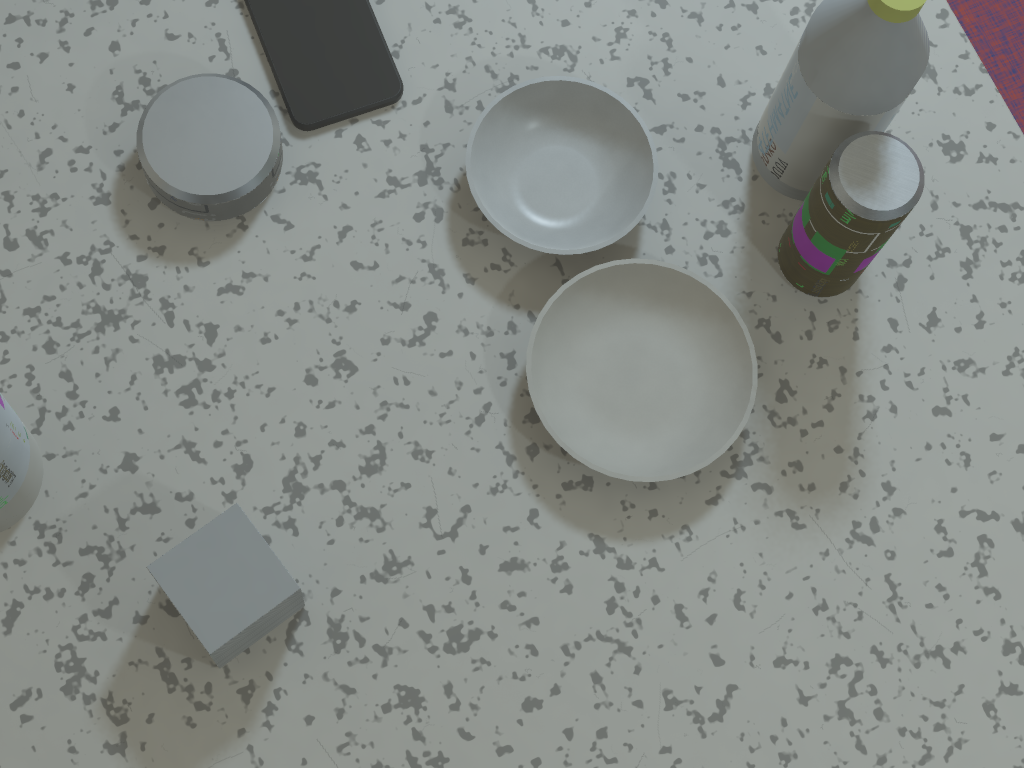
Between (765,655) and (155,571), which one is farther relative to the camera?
(765,655)

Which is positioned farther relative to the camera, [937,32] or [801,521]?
[937,32]

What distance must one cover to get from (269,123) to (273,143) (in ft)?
0.043

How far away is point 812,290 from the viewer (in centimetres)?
103.5

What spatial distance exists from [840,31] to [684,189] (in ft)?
0.580

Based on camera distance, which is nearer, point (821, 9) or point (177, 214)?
point (821, 9)

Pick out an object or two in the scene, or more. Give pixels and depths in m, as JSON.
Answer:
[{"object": "block", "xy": [227, 585], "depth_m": 0.911}]

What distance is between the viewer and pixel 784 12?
1103 millimetres

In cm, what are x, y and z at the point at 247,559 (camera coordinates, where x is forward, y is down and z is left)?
(91.6, 9.4, 14.2)

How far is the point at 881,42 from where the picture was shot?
902 mm

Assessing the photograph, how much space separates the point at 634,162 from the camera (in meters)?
1.047

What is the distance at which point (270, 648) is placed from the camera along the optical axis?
3.156 ft

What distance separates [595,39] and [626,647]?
38.7 cm

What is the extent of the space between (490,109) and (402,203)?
0.079 m

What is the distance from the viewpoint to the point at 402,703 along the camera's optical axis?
959 mm

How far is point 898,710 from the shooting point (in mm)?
979

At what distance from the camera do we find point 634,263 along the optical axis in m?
1.016

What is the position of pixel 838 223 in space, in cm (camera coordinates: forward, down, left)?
(94.4, -8.9, -18.1)
